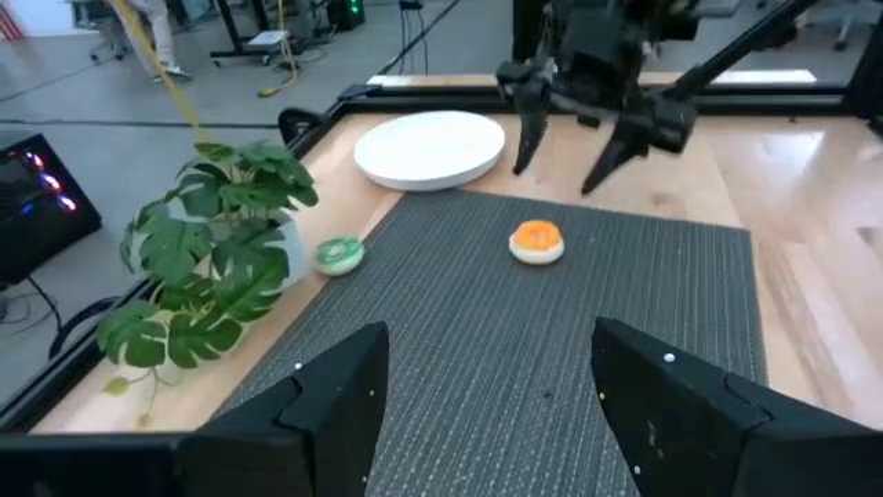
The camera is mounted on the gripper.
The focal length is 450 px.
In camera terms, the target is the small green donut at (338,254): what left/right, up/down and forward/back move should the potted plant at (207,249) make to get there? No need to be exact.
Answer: 7 cm to the right, 0 cm down, 10 cm forward.
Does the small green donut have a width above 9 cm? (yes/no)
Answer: No.
